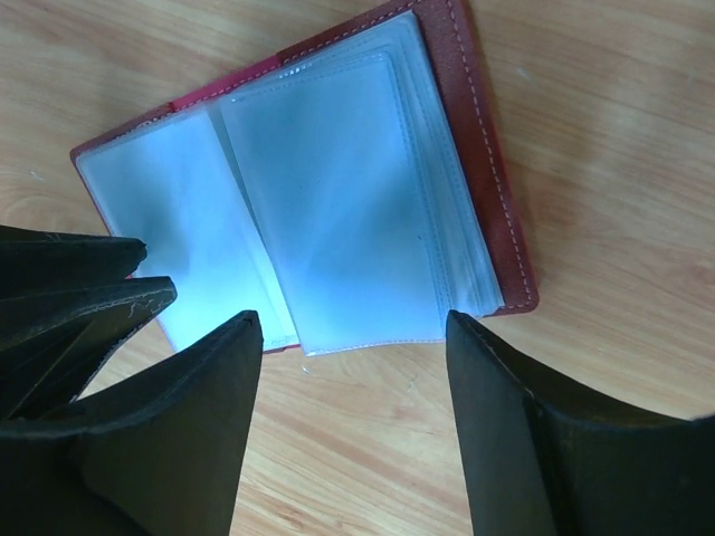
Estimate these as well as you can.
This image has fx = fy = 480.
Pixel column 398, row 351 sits 18.8 centimetres from the camera.
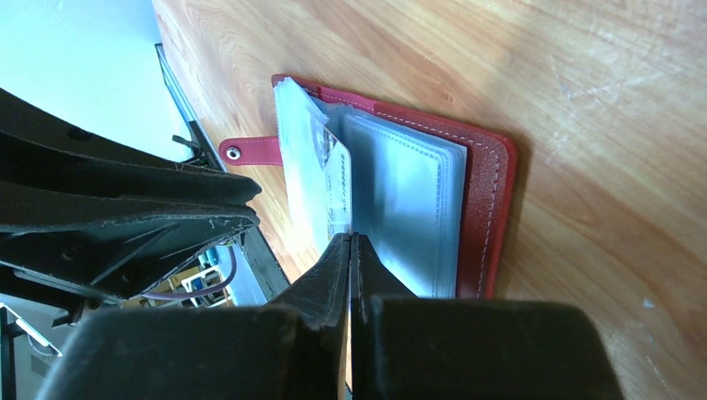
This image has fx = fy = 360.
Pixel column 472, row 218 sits 10.6 centimetres from the camera.
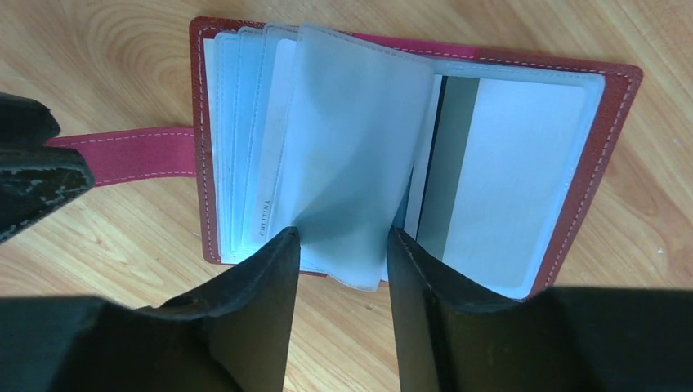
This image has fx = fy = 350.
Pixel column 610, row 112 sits 12.9 centimetres from the camera.
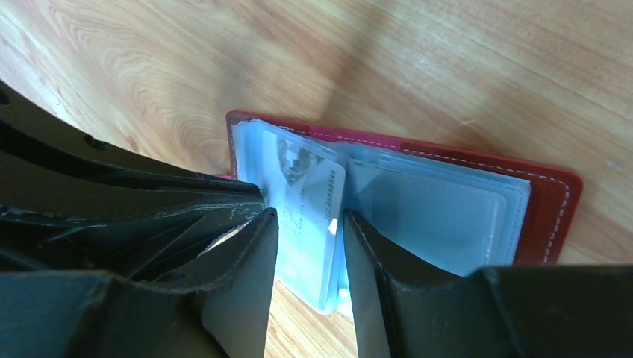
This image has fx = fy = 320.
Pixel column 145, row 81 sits 22.0 centimetres from the camera.
